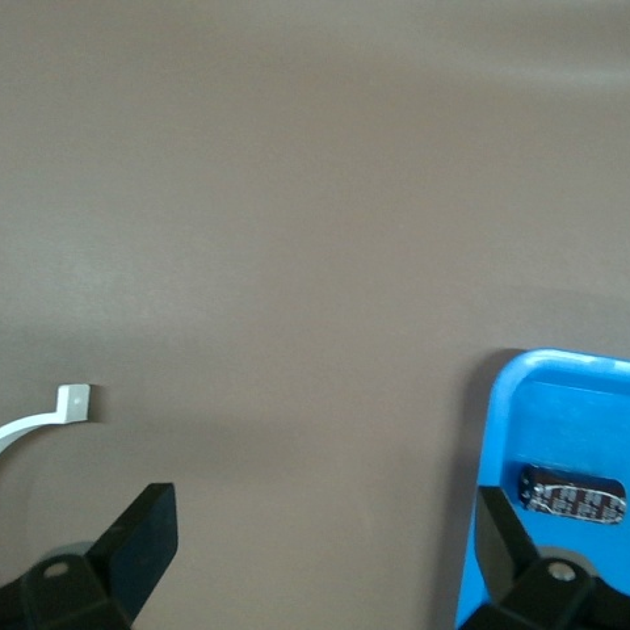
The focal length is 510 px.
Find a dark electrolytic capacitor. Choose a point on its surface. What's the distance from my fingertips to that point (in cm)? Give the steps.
Where the fingertips would meet: at (325, 513), depth ~ 16.4 cm
Dark electrolytic capacitor: at (561, 492), depth ~ 32.4 cm
Forward = object depth - fingertip depth = 32.4 - 16.4 = 16.0 cm
Right of the fingertips ~ 14.1 cm
Down from the fingertips ~ 4.8 cm
Straight-line distance = sqrt(forward**2 + right**2 + down**2) = sqrt(16.0**2 + 14.1**2 + 4.8**2) = 21.9 cm
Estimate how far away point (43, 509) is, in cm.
35.2
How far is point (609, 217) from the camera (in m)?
0.359
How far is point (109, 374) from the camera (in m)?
0.355
